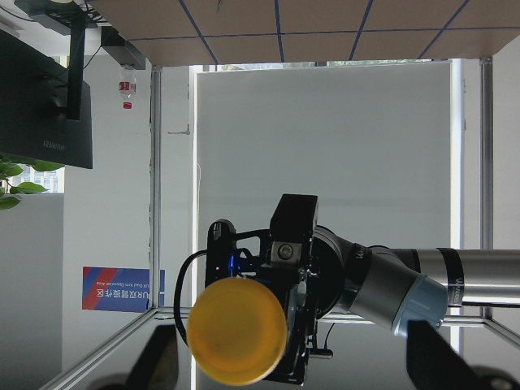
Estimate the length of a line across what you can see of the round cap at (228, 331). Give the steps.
Real size: about 4.8 cm
Edge pixels: (187, 331), (286, 331)
Apparent size = 286 - 187 = 99 px
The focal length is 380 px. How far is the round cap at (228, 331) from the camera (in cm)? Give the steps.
Depth = focal length * real size / apparent size = 380 * 4.8 / 99 = 18.4 cm
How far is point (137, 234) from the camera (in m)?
2.581
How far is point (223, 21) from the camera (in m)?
1.057
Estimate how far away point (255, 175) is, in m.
2.592
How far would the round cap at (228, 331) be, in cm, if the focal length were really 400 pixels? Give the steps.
Depth = focal length * real size / apparent size = 400 * 4.8 / 99 = 19.4 cm
